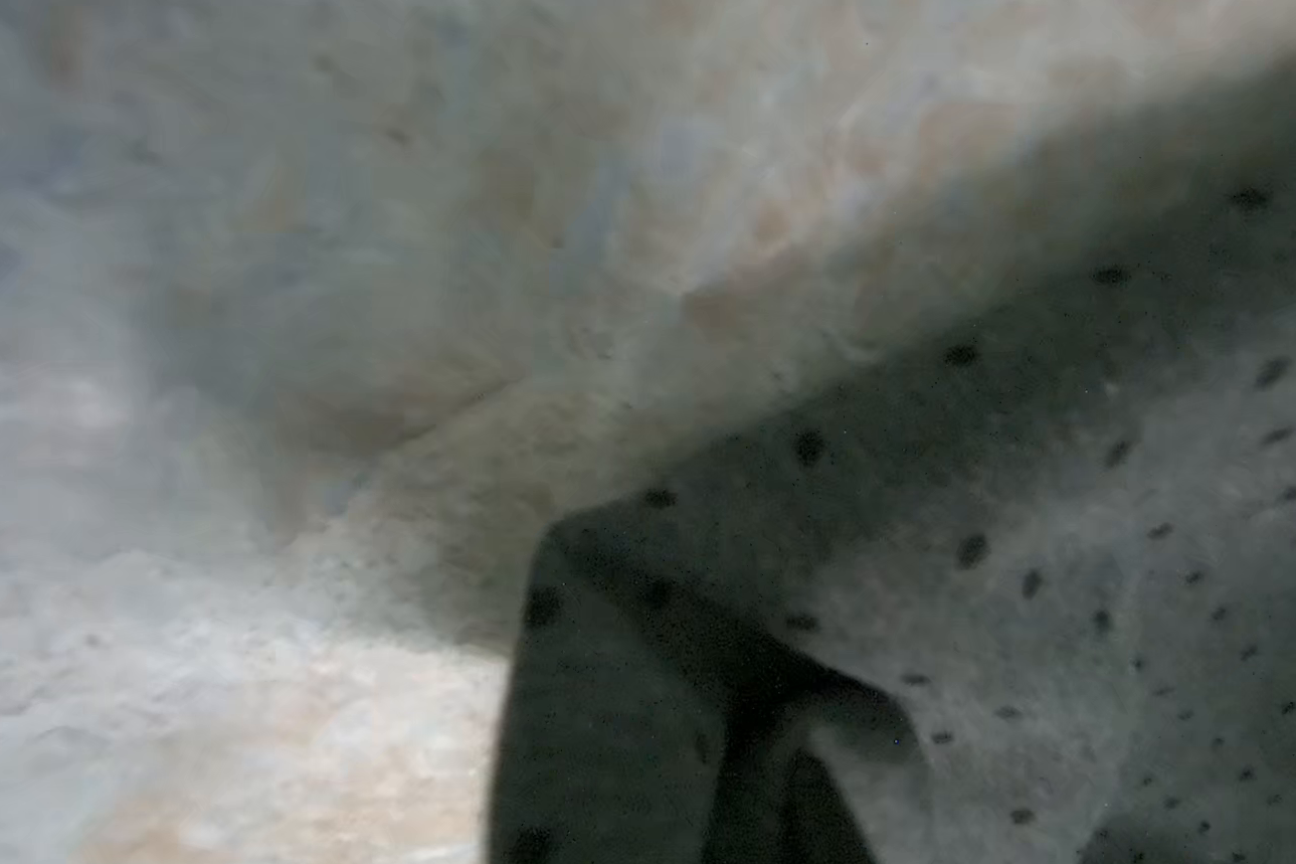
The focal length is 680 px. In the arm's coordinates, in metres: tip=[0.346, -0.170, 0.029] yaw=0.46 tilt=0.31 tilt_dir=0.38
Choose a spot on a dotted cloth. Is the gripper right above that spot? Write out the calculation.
Dotted cloth: at (1172, 553)
Where the gripper would land: (649, 662)
Error right in the image: about 0.086 m
Error up in the image: about 0.013 m
Image right, in the arm's axes = (cos(yaw), sin(yaw)) = (cos(0.46), sin(0.46)) = (0.896, 0.444)
Image up, in the arm's axes = (-sin(yaw), cos(yaw)) = (-0.444, 0.896)
Move = error right * image right + error up * image up = 0.086 * (0.896, 0.444) + 0.013 * (-0.444, 0.896) = (0.071, 0.050) m
New position = tip + move = (0.346, -0.170) + (0.071, 0.050) = (0.417, -0.120) m
Distance to move = sqrt(0.071^2 + 0.050^2) = 0.087 m
Lined up (within 0.02 m)? 0.087 >= 0.02, so no
